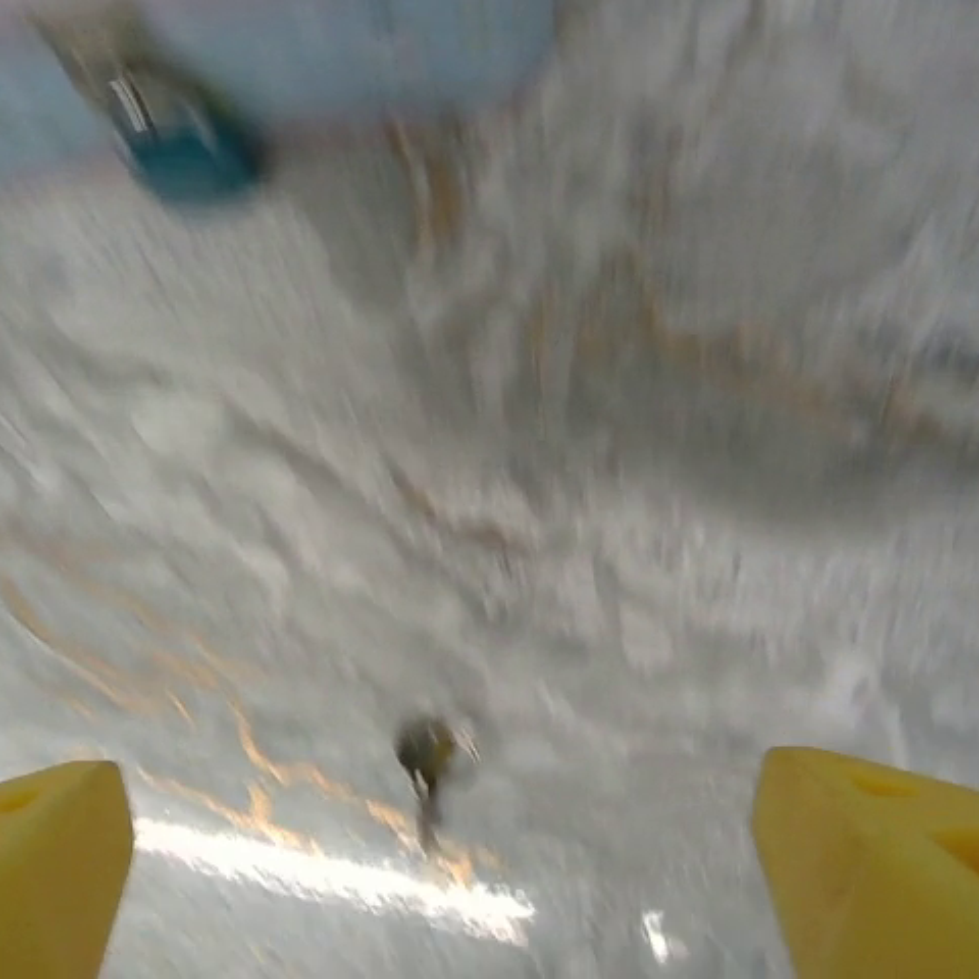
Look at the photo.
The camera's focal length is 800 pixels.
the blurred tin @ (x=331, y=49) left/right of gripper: left
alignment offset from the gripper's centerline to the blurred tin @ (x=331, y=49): left 25 millimetres; up 87 millimetres
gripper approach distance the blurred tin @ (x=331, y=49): 148 millimetres
